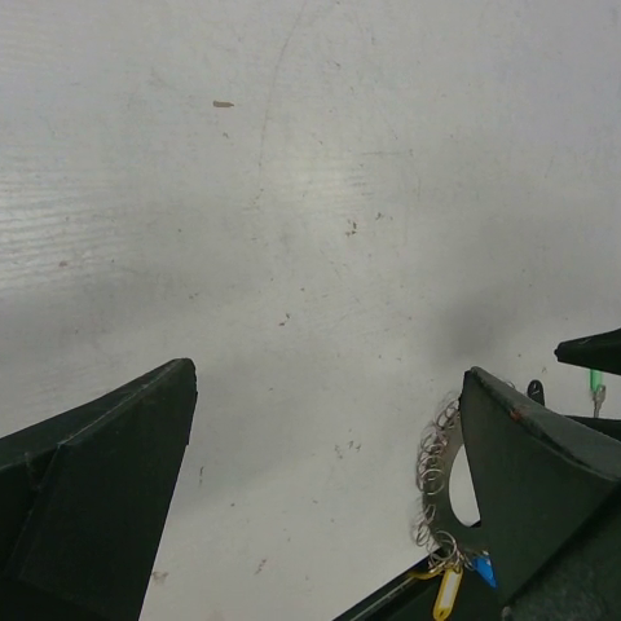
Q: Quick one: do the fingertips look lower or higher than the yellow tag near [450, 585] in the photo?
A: In the photo, the fingertips appear higher than the yellow tag near [450, 585].
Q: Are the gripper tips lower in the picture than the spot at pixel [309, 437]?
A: No.
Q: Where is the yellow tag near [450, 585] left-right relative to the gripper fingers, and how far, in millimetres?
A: Best guess: 94 millimetres right.
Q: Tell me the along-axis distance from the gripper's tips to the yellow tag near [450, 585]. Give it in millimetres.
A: 12 millimetres or so.
